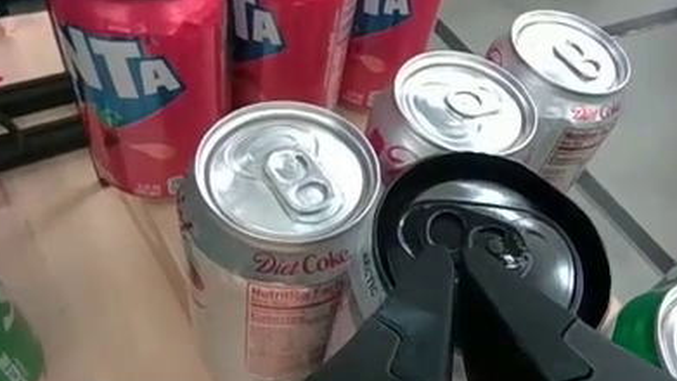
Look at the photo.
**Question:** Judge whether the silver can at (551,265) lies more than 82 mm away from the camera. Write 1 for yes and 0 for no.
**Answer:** 1

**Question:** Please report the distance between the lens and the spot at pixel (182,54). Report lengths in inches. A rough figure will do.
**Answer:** Its depth is about 9 in.

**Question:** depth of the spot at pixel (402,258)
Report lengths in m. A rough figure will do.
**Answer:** About 0.12 m from the camera.

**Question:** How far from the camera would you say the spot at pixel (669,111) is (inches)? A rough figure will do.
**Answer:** I'd estimate 76 in.

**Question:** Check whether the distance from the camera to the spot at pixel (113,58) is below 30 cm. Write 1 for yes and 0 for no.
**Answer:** 1

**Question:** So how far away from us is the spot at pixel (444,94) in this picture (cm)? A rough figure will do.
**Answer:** The spot at pixel (444,94) sits about 20 cm away.

